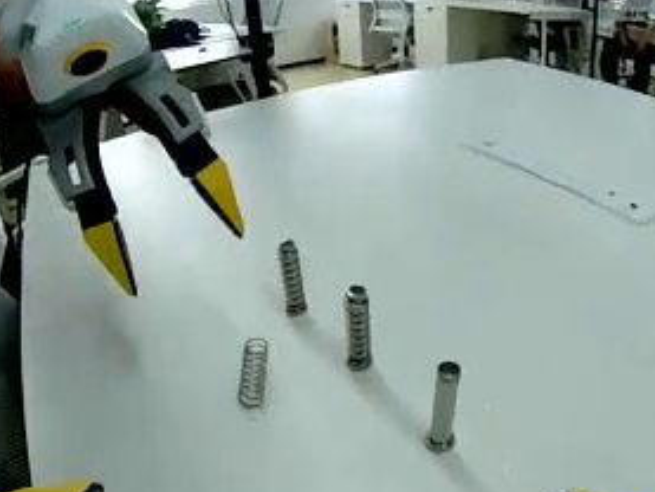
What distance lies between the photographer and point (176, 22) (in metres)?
2.30

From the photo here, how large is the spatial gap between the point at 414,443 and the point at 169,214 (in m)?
0.39

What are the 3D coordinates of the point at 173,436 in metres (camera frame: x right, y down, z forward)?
(-0.092, 0.115, 0.277)

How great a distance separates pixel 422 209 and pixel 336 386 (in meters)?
0.25

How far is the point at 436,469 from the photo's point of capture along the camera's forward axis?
247 mm

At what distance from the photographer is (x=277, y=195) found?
1.834 feet

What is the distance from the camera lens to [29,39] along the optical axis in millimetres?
229

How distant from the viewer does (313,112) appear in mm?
848

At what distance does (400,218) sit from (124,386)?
0.30m

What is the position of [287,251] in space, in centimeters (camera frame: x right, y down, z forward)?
(-2.8, 0.4, 34.9)

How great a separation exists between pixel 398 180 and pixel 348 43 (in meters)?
4.64

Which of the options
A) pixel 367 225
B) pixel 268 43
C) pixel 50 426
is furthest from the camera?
pixel 268 43

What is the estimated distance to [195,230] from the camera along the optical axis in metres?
0.50

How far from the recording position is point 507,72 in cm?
110.2

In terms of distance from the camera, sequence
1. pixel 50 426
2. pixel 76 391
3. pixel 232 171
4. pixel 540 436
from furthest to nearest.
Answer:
pixel 232 171, pixel 76 391, pixel 50 426, pixel 540 436

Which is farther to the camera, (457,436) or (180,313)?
(180,313)

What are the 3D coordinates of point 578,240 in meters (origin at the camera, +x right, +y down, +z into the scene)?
(0.238, -0.007, 0.435)

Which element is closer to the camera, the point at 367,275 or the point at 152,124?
the point at 152,124

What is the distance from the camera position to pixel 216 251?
1.520 ft

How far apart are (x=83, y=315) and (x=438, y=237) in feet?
1.06

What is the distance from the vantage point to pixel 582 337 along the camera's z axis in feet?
1.06

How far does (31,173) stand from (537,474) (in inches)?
32.75

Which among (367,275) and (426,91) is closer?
(367,275)
